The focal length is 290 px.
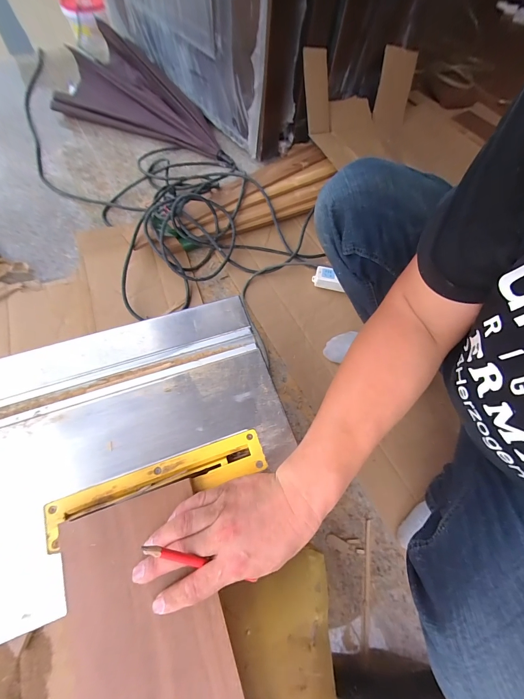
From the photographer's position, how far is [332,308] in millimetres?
797

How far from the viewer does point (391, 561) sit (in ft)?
1.863

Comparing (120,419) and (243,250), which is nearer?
(120,419)

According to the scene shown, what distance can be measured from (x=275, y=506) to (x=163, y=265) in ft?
2.219

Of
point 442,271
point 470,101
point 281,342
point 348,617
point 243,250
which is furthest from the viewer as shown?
point 470,101

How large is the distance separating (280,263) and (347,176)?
0.443 meters

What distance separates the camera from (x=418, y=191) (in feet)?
1.289

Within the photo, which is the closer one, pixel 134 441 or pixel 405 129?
pixel 134 441

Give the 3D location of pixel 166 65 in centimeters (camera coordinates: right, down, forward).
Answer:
(-34.6, -103.1, 107.0)

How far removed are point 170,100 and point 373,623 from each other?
5.086 feet

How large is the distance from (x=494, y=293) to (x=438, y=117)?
4.574 ft

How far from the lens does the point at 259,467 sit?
35.4 centimetres

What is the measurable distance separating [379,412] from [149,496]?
0.859 ft

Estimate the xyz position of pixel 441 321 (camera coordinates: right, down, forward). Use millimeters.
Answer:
(183, -28, 301)

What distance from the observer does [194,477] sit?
1.138 feet

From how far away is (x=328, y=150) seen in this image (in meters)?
0.900

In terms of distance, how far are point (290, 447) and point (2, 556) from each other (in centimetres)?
32.4

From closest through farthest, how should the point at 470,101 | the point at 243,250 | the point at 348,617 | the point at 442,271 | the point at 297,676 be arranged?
the point at 442,271 → the point at 297,676 → the point at 348,617 → the point at 243,250 → the point at 470,101

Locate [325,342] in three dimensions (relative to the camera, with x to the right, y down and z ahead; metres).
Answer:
(0.165, -0.018, 0.762)

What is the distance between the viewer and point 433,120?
3.851ft

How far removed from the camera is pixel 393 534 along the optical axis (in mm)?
584

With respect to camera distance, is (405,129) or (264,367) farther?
(405,129)

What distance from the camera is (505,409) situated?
0.256 meters
